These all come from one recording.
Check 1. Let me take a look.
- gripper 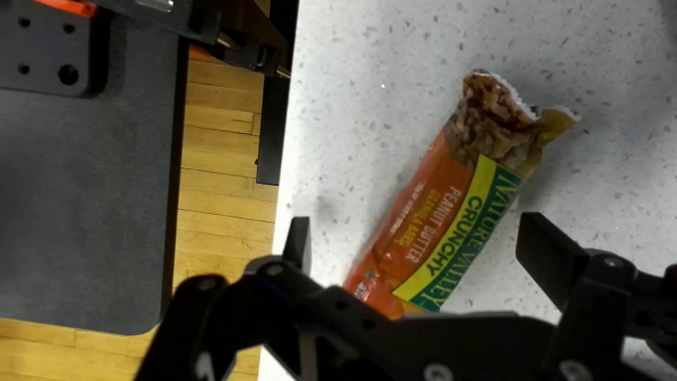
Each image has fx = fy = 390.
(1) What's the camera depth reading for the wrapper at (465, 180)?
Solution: Approximately 14.9 centimetres.
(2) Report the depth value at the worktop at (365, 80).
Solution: Approximately 17.2 centimetres.
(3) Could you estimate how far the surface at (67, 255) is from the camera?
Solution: Approximately 24.6 centimetres.
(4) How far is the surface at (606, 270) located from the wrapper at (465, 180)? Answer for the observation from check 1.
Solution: Approximately 5.5 centimetres.
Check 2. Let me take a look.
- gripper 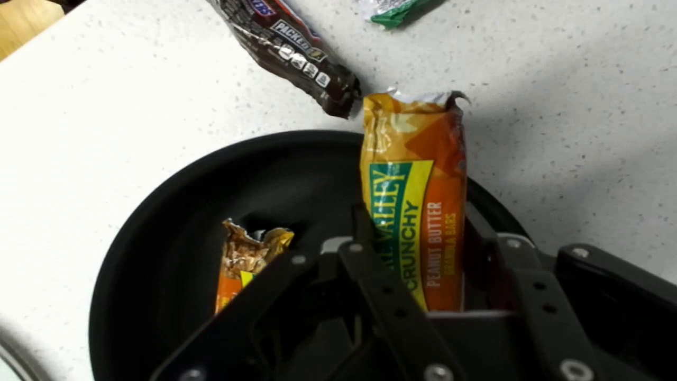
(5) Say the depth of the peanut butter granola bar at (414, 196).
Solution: Approximately 14.4 centimetres.
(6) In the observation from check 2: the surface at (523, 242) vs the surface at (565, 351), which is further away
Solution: The surface at (523, 242).
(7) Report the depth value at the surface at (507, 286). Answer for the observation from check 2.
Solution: Approximately 10.3 centimetres.
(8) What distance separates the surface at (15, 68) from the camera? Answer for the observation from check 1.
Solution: Approximately 21.9 centimetres.
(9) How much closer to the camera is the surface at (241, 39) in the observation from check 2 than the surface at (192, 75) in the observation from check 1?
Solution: 79.7 centimetres.
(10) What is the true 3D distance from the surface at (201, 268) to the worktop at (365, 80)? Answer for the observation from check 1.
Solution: Approximately 106.3 centimetres.
